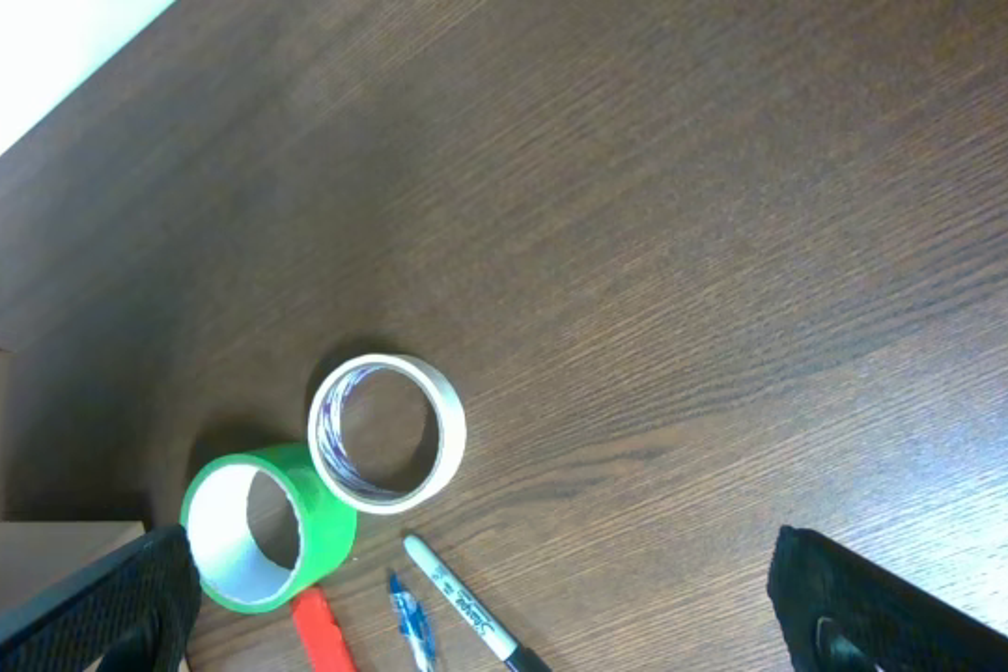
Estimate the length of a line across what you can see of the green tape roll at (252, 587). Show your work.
Physical size ≈ 8.6 cm
Edge pixels: (218, 460), (304, 586)
Apparent size = √((304 - 218)² + (586 - 460)²) = 153 px
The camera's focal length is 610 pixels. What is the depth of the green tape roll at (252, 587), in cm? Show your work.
Distance = focal length × physical size / apparent size = 610 × 8.6 / 153 = 34.3 cm
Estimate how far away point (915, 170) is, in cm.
28.9
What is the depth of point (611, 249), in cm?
33.1
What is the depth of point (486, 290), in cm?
35.1
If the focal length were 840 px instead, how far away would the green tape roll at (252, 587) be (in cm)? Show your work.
Distance = focal length × physical size / apparent size = 840 × 8.6 / 153 = 47.2 cm
